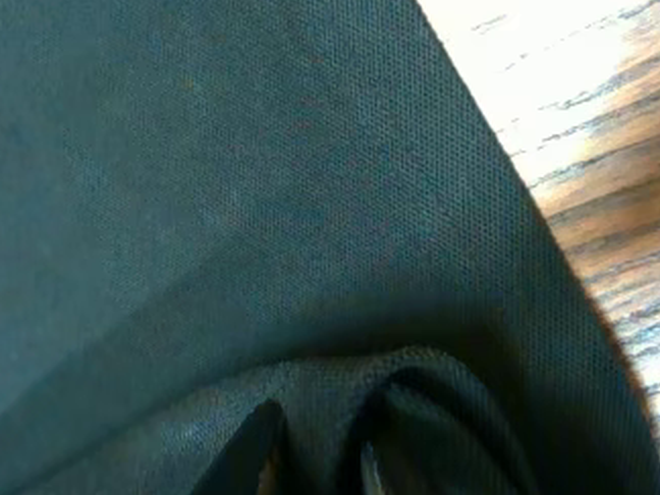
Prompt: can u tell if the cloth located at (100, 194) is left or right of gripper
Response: Left

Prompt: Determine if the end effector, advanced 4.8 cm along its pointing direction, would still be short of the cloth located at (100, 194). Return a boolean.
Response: True

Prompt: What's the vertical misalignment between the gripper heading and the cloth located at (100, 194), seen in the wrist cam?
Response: 0.8 cm up

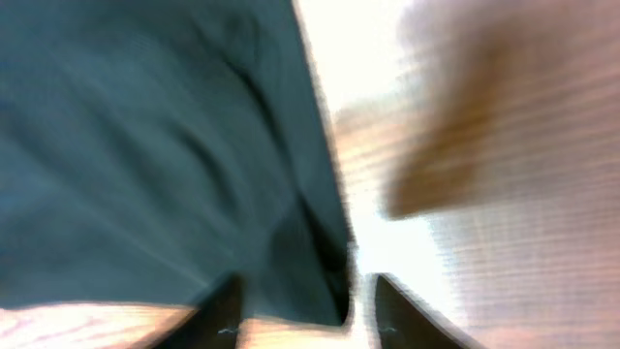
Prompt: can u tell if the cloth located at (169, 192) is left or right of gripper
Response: Left

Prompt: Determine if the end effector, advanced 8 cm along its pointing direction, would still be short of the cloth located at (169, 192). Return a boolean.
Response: False

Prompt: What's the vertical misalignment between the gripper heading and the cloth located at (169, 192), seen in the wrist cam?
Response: 0.8 cm up

